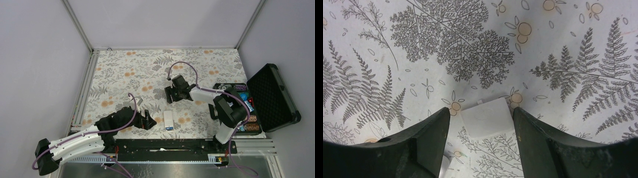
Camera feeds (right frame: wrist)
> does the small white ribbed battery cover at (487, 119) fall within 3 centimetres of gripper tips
Yes
